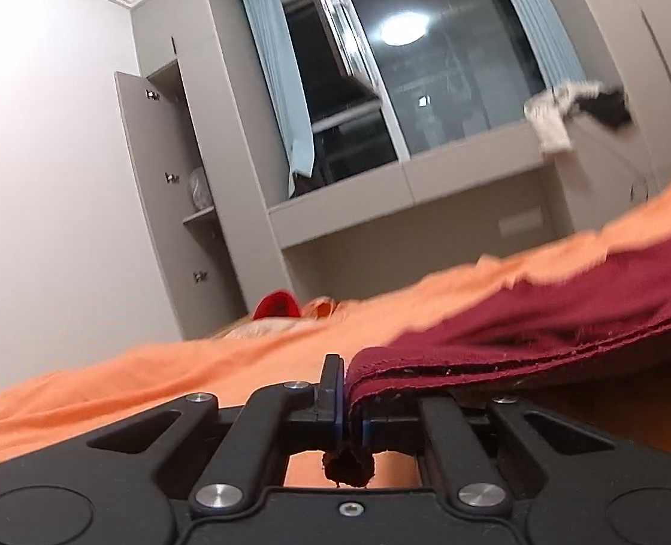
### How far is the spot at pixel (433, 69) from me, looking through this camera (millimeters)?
The range from the camera to the spot at pixel (433, 69) is 2574 millimeters.

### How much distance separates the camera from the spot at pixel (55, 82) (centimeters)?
The camera sees the spot at pixel (55, 82) at a depth of 164.8 centimeters.

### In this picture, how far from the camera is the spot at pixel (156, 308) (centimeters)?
Measured from the camera, the spot at pixel (156, 308) is 201.9 centimeters away.

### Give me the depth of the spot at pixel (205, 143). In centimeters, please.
The distance between the lens and the spot at pixel (205, 143) is 219.6 centimeters.

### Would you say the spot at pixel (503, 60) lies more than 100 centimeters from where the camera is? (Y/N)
Y

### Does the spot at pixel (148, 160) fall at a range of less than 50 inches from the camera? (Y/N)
N

